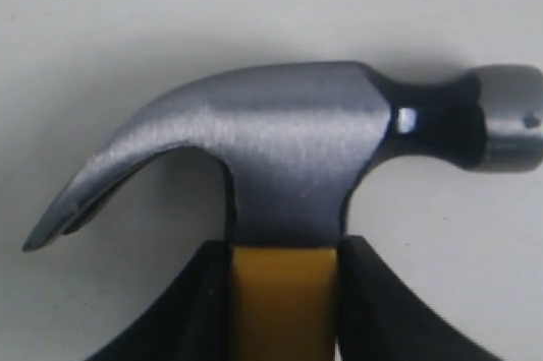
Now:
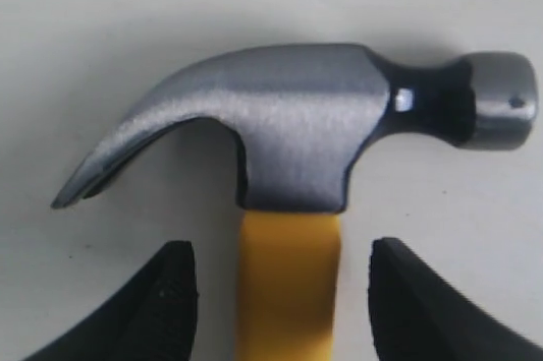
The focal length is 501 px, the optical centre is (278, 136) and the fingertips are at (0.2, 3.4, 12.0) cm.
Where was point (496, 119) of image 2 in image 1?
[509, 139]
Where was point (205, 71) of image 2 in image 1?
[187, 97]
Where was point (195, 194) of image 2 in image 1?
[181, 230]
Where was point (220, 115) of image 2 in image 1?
[205, 143]
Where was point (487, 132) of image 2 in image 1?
[500, 154]
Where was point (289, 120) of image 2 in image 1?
[280, 147]
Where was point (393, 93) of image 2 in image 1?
[394, 113]
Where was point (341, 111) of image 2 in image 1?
[337, 135]
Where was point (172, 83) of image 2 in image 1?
[152, 111]
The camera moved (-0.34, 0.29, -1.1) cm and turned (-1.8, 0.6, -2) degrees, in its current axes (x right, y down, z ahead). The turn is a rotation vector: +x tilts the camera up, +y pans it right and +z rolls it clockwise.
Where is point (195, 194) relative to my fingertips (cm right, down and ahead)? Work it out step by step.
Match in image 1: (181, 230)
Lens distortion: small
Without the rotation = (181, 230) rotated by (1.8, -0.6, 2) degrees = (173, 210)
Shift in x = 173 − 195 = -22 px
Pixels from centre = 173 − 278 = -105 px
Depth = (focal length × move right − pixels from centre × move ahead) ÷ shift = (501 × (-0.34) − (-105) × (-1.1)) ÷ (-22) = (-170.34 − 115.5) ÷ (-22) = -285.84 ÷ (-22) = 13.0 cm
Right of the camera = (x − centre x) × depth ÷ focal length = (195 − 278) × 13.0 ÷ 501 = -2.2 cm
Down from the camera = (y − centre y) × depth ÷ focal length = (194 − 136) × 13.0 ÷ 501 = 1.5 cm
From the fingertips = (right, down, depth) − fingertips = (-2.2, 1.5, 13.0) − (0.2, 3.4, 12.0) = (-2.4, -1.9, 1.0) cm
Between the fingers? no
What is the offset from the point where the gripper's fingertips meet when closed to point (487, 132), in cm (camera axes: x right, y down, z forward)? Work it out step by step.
Match in image 1: (500, 154)
Lens distortion: small
Without the rotation = (500, 154) rotated by (1.8, -0.6, 2) degrees = (493, 146)
Shift in y = 146 − 132 = 14 px
Pixels from centre = 146 − 136 = 10 px
Depth = (focal length × move down − pixels from centre × move ahead) ÷ shift = (501 × 0.29 − 10 × (-1.1)) ÷ 14 = (145.29 − (-11)) ÷ 14 = 156.29 ÷ 14 = 11.2 cm
Right of the camera = (x − centre x) × depth ÷ focal length = (487 − 278) × 11.2 ÷ 501 = 4.7 cm
Down from the camera = (y − centre y) × depth ÷ focal length = (132 − 136) × 11.2 ÷ 501 = -0.1 cm
From the fingertips = (right, down, depth) − fingertips = (4.7, -0.1, 11.2) − (0.2, 3.4, 12.0) = (4.5, -3.5, -0.8) cm
Between the fingers? no
